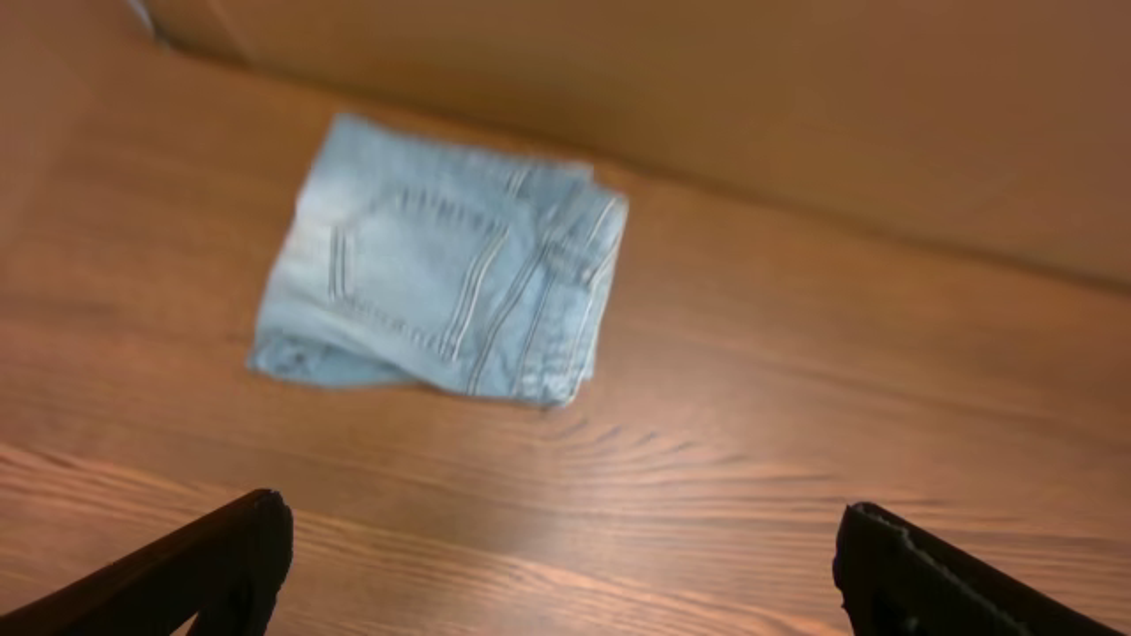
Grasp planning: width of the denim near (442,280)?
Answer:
roughly 26.4 cm
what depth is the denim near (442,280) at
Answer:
It's roughly 47.2 cm from the lens.
